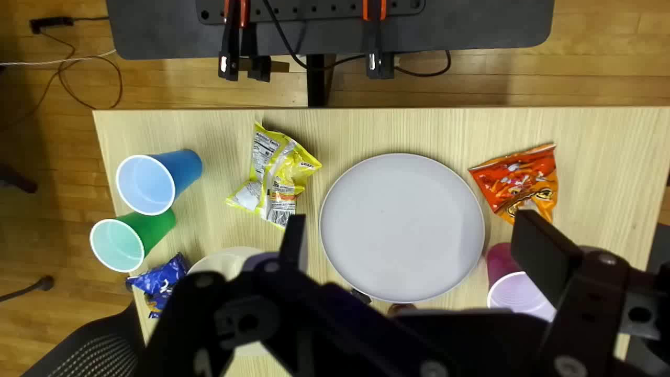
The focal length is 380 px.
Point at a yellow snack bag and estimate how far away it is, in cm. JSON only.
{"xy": [285, 164], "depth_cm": 58.6}
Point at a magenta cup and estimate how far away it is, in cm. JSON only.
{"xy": [515, 294], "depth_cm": 58.2}
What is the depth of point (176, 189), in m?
0.562
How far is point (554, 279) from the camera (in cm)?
12.6
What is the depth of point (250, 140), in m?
0.635
